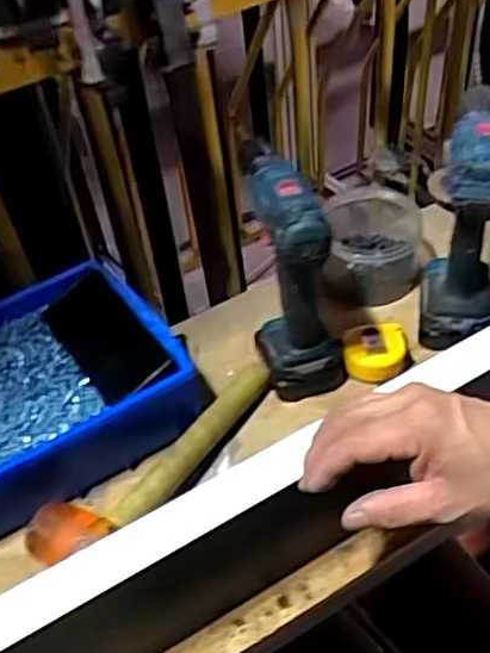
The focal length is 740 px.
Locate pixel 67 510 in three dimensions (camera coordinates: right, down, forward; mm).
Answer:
(-148, 156, 617)

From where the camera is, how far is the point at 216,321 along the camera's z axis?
33.31 inches

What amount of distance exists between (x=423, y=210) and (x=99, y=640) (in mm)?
638

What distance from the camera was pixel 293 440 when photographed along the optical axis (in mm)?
548

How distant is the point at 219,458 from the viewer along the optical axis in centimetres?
70.9

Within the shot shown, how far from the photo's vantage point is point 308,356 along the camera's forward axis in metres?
0.727

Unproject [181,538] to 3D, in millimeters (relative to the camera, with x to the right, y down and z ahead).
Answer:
(-44, 145, 494)

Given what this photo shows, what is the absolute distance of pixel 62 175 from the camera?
4.798 feet

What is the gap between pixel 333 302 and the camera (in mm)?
838

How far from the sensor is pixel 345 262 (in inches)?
32.98

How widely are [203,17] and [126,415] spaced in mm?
432

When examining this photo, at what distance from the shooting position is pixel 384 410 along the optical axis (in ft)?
1.442

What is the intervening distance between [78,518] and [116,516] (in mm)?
31

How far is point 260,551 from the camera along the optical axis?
61.1 cm

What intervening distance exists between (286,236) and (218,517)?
0.241m

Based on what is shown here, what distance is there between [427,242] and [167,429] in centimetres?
39.9

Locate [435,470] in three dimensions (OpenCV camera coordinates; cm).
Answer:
(11.1, 8.4, 41.7)
